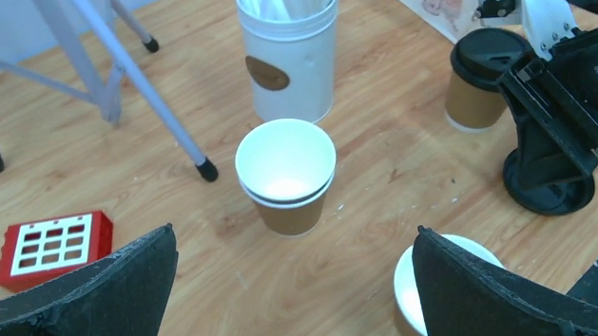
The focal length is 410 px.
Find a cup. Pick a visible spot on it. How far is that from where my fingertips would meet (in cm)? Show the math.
Where the fingertips would meet: pixel (294, 235), depth ≈ 14.9 cm
Cup: pixel (292, 45), depth ≈ 41.1 cm
Ahead = object depth - fingertip depth = 41.1 - 14.9 = 26.2 cm
Right of the fingertips ≈ -0.5 cm
Down from the fingertips ≈ -16.0 cm
Distance = √(ahead² + right² + down²) = √(26.2² + (-0.5)² + (-16.0)²) = 30.7 cm
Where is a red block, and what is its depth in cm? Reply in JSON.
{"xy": [51, 245], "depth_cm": 40.5}
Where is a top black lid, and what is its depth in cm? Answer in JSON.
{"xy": [491, 47], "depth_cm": 44.1}
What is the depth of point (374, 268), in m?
0.415
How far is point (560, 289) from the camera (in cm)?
39.5
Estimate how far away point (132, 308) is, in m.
0.107
